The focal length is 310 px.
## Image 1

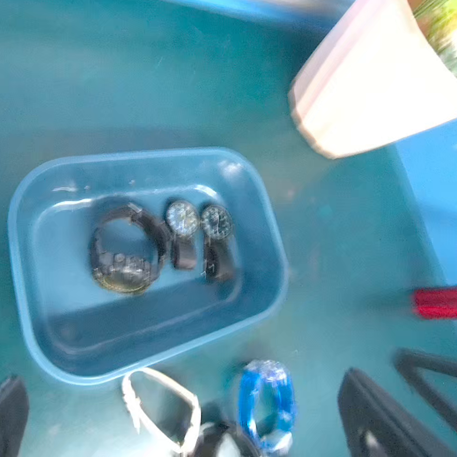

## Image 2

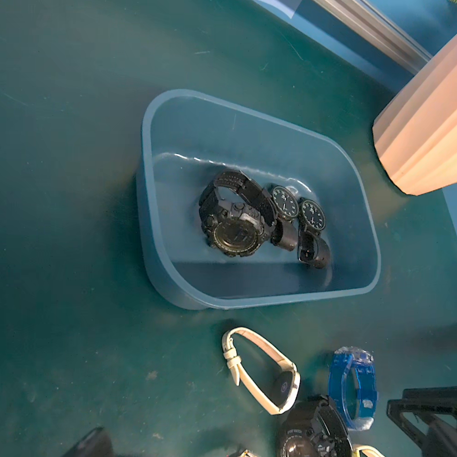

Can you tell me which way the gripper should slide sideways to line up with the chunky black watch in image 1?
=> left
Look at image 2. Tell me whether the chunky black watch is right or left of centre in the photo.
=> right
